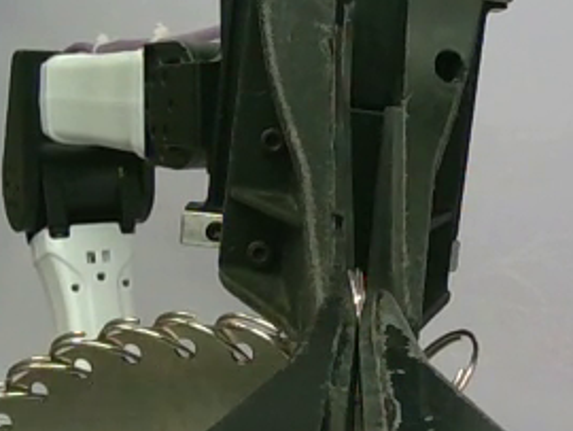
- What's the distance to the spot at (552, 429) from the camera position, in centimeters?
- The camera is 87.3 cm from the spot at (552, 429).
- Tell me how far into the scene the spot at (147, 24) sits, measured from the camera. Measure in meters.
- The depth is 0.766 m.
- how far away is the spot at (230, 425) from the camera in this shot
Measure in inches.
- Somewhere near 3.5 in.
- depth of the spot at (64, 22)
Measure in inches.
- Maybe 30.3 in.
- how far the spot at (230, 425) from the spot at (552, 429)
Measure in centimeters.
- They're about 86.4 cm apart.
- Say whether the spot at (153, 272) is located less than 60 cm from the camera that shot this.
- no
